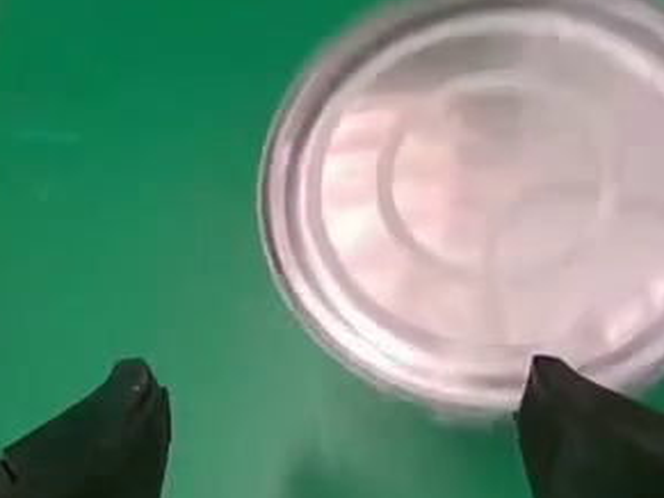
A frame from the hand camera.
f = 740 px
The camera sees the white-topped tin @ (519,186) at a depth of 5.4 inches.
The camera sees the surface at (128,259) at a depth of 7.1 inches.
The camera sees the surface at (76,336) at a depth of 6.8 inches.
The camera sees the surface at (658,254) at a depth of 5.1 inches.
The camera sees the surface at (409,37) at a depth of 5.8 inches.
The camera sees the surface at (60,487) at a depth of 2.6 inches.
